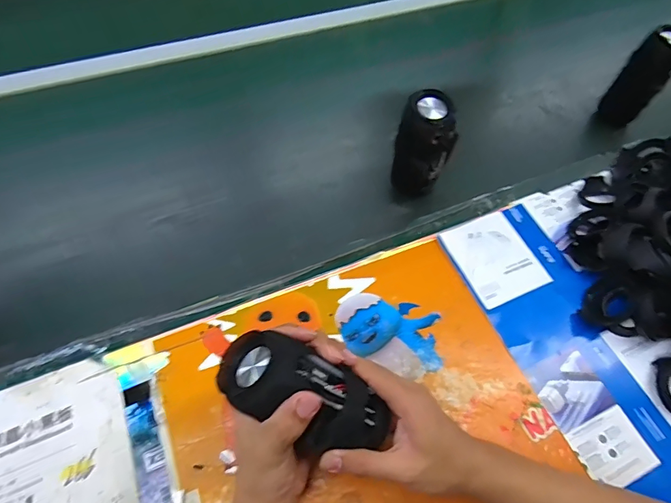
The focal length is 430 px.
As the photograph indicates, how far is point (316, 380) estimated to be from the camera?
336 mm

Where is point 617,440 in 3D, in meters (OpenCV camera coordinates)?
(0.295, 0.198, 0.424)

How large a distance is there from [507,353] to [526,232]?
0.602 feet

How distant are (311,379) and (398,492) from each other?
16.9cm

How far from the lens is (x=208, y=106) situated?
96.4 centimetres

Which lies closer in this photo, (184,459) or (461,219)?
(184,459)

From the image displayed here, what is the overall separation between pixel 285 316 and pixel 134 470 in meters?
0.206

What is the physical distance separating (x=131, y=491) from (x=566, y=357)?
472mm

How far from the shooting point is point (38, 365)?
1.582 feet

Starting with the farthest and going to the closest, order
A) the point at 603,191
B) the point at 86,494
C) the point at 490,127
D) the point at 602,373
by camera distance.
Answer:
the point at 490,127 > the point at 603,191 > the point at 602,373 > the point at 86,494

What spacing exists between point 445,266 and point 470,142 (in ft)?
1.238

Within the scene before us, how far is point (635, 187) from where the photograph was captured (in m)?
0.531

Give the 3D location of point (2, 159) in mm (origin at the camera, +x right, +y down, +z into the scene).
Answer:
(-629, -175, 857)

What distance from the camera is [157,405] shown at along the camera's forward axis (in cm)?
45.0

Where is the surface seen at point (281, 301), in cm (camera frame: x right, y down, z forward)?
(-6.4, 6.0, 51.6)

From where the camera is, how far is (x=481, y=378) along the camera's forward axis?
0.464 meters

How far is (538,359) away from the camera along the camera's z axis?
0.469 m

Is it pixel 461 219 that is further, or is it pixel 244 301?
pixel 461 219

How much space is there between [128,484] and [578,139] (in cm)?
80.5

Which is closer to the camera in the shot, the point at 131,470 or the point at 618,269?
the point at 131,470

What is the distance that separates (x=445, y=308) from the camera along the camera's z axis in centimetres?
50.6

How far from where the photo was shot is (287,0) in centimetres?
130.8

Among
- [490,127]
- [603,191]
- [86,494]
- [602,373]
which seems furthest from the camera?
[490,127]
